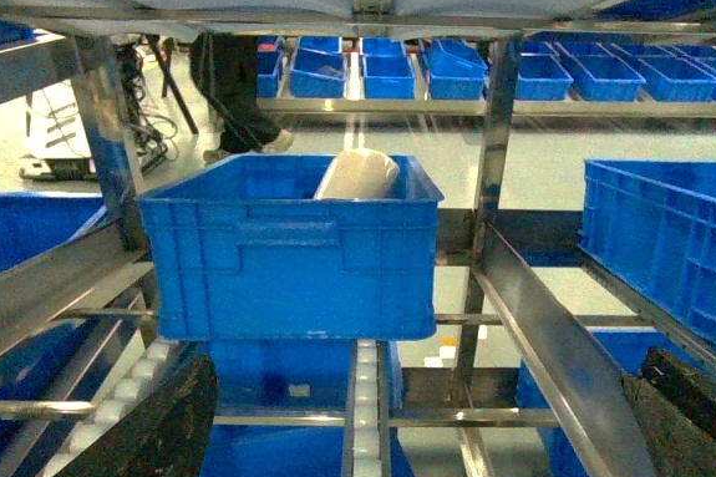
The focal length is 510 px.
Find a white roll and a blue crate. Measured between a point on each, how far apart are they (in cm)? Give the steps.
White roll: pixel (358, 174), depth ≈ 81.0 cm
Blue crate: pixel (285, 249), depth ≈ 53.0 cm
Gap across the image ≈ 14.0 cm
Depth gap = 81.0 − 53.0 = 28.0 cm
Distance = √(gap across the image² + depth gap²) = √(14.0² + 28.0²) = 31.3 cm
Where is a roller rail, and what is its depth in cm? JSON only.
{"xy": [367, 447], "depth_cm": 43.2}
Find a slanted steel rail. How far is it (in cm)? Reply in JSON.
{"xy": [562, 360], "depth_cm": 53.0}
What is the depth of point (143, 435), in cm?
7.5
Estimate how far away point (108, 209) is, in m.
0.849
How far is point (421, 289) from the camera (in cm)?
55.1
